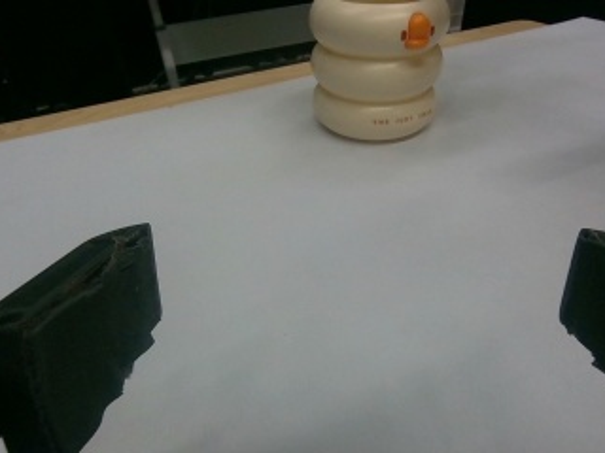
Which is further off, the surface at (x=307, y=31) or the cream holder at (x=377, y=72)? the surface at (x=307, y=31)
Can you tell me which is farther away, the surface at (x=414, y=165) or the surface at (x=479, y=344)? the surface at (x=414, y=165)
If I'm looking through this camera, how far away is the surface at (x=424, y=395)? 165 mm
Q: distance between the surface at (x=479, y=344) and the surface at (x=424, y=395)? 38 mm
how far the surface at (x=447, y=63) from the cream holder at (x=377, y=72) 219 mm
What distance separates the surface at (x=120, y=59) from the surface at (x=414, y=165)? 1530 mm
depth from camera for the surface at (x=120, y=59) 1513 mm
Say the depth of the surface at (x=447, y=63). 457 mm
